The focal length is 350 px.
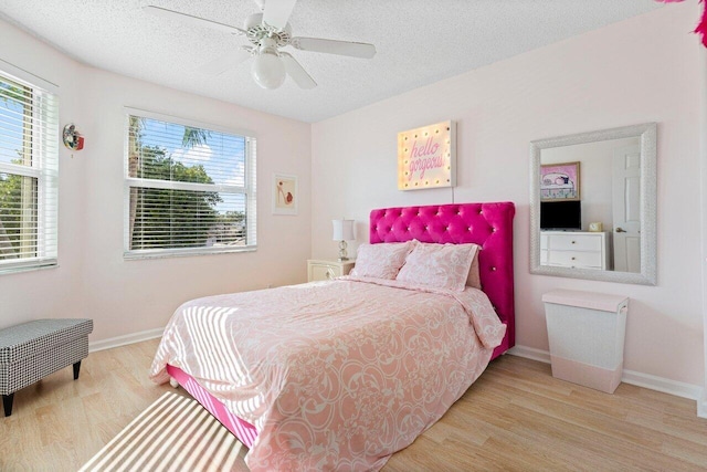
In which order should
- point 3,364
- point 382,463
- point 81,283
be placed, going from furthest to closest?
point 81,283
point 3,364
point 382,463

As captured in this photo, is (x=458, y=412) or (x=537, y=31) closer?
(x=458, y=412)

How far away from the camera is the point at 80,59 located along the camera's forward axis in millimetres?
2992

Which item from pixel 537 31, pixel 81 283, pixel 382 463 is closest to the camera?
pixel 382 463

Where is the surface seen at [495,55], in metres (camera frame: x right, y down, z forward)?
(1.19, -1.51, 2.94)

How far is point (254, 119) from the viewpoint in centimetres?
425

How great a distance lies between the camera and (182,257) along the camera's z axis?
146 inches

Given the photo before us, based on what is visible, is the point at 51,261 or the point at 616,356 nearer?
the point at 616,356

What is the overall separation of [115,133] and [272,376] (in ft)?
9.90

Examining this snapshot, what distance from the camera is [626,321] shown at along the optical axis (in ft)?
8.13

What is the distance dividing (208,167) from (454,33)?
2809 millimetres

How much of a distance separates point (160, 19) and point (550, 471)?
350 cm

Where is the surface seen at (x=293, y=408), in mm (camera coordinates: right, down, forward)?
(-247, 708, 1440)

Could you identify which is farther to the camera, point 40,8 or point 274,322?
point 40,8

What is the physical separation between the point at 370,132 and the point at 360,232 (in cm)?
119

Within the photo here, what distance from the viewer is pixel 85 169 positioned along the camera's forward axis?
10.3 ft

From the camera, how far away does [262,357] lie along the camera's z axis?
159 cm

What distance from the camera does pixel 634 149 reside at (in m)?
2.44

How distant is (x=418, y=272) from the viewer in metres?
2.89

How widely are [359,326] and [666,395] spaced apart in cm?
215

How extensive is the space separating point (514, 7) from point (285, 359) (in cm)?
257

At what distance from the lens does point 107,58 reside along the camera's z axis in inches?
116

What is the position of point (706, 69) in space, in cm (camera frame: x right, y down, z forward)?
(208, -98, 207)
